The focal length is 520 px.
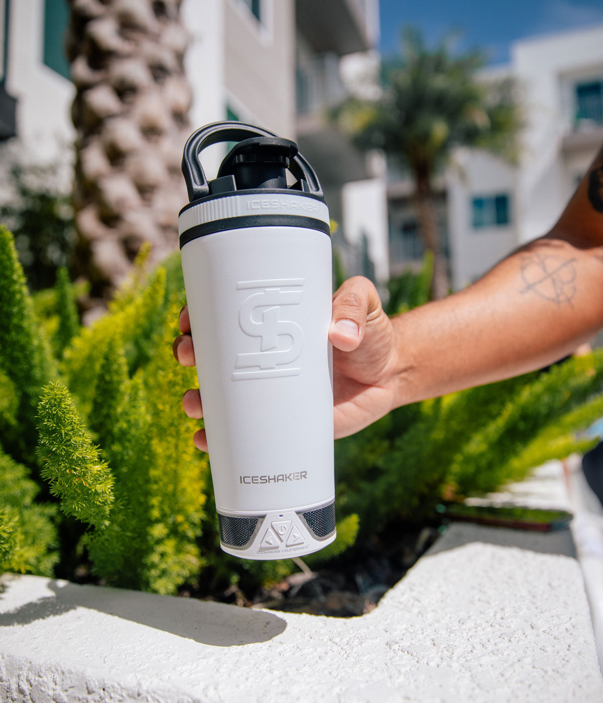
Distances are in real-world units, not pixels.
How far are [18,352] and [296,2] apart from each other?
12.0m

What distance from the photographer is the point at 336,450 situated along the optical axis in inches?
44.3

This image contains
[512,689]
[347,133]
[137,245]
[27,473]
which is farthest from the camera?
[347,133]

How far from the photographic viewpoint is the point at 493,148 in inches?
511

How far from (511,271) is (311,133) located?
11.2 m

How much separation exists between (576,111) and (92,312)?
63.0 feet

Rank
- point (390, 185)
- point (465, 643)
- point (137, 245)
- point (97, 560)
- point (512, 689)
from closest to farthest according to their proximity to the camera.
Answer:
point (512, 689) → point (465, 643) → point (97, 560) → point (137, 245) → point (390, 185)

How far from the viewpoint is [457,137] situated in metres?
13.1

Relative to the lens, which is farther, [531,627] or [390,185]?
[390,185]

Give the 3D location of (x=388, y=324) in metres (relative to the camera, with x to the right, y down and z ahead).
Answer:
(0.16, -0.05, 0.95)

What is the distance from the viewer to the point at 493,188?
18.3m

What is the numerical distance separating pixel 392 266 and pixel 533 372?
18763 mm

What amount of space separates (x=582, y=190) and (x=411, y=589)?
985 mm

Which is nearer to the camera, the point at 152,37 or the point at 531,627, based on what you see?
the point at 531,627

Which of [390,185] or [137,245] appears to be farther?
[390,185]

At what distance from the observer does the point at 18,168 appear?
423cm

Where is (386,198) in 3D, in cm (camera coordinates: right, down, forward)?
(344, -620, 2103)

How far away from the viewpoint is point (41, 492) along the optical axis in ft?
3.21

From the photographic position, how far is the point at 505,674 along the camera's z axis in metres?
0.60

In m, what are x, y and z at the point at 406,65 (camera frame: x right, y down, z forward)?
(2.49, -6.77, 12.30)

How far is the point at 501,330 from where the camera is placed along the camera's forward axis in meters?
1.03

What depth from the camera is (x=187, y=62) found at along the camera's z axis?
4418 millimetres

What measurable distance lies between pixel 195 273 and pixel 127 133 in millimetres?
1591
